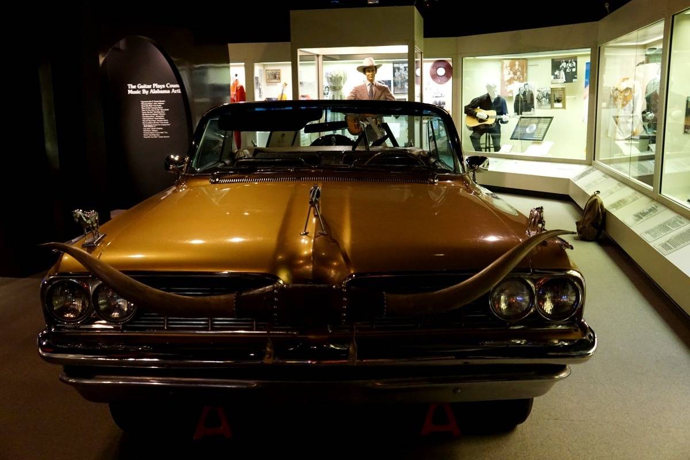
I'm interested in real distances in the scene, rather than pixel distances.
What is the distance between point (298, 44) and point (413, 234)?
8.46 meters

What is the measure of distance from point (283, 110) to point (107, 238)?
5.41 ft

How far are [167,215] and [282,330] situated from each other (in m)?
0.90

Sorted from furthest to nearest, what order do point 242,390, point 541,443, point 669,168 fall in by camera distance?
point 669,168 → point 541,443 → point 242,390

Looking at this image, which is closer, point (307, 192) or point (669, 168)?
point (307, 192)

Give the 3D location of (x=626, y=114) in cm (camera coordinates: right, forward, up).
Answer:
(387, 877, 159)

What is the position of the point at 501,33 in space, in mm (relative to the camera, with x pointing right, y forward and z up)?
(2916, 11859, 3654)

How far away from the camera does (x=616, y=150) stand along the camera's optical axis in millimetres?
9250

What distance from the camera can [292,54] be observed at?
1042cm

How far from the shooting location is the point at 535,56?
456 inches

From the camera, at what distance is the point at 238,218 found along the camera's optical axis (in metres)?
2.69

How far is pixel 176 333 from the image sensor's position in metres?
2.28

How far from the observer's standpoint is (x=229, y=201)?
9.85ft

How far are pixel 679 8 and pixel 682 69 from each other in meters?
0.58

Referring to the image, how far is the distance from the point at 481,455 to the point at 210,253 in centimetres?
152

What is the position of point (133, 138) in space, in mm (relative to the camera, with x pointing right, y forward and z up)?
(-3475, 10453, 1504)

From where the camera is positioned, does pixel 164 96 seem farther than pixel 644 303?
Yes

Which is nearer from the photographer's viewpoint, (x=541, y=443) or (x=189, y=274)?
(x=189, y=274)

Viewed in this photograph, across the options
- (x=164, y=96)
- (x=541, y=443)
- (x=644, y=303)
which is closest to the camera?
(x=541, y=443)

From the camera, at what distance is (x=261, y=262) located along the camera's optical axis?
2.28 metres

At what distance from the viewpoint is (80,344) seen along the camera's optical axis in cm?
234

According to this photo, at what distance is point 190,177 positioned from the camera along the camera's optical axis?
3.59m

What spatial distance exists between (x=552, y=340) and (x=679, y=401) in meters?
1.53
